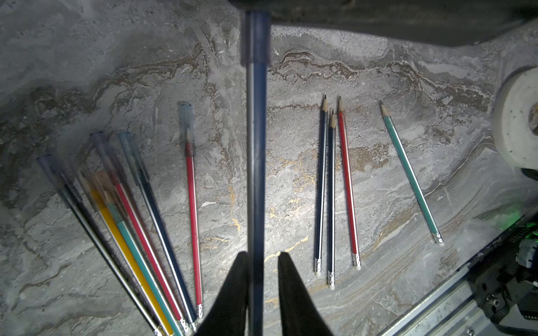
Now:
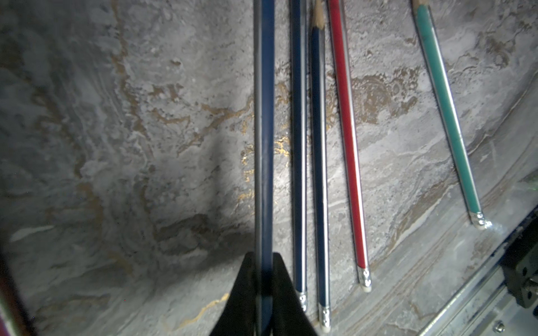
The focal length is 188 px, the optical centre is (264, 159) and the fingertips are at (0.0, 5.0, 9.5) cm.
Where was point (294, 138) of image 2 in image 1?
[318, 175]
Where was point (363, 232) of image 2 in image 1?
[355, 231]
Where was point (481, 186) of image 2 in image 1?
[440, 216]
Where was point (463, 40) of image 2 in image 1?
[416, 130]
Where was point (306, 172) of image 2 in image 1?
[324, 193]
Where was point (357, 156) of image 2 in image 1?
[351, 187]
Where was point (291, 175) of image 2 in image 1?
[316, 193]
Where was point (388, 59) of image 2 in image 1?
[370, 139]
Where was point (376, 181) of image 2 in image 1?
[364, 203]
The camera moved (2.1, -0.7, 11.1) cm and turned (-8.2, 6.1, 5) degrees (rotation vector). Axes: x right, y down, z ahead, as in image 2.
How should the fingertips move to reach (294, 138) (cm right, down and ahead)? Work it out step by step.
Same point in image 1: (318, 175)
Lens distortion: small
Without the rotation = (318, 175) rotated by (8.2, -6.1, -5) degrees = (297, 144)
Shift in y = 144 - 138 = 6 px, too small to triangulate
Estimated depth ≈ 10.0 cm
Right of the camera = (x - centre x) × depth / focal length = (294 - 264) × 10.0 / 188 = 1.6 cm
Down from the camera = (y - centre y) × depth / focal length = (138 - 159) × 10.0 / 188 = -1.1 cm
Offset = (right, down, depth) - fingertips = (1.6, -1.1, 10.0) - (0.0, 5.0, 9.5) = (1.6, -6.1, 0.5) cm
Between the fingers? no
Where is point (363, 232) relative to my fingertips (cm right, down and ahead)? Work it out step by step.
Same point in image 1: (355, 231)
Lens distortion: small, but non-square pixels can throw off triangulation
Estimated depth ≈ 11.9 cm
Right of the camera ≈ 6.2 cm
Down from the camera ≈ 4.4 cm
Offset = (right, down, depth) - fingertips = (6.2, 4.4, 11.9) - (0.0, 5.0, 9.5) = (6.2, -0.6, 2.4) cm
Between the fingers? no
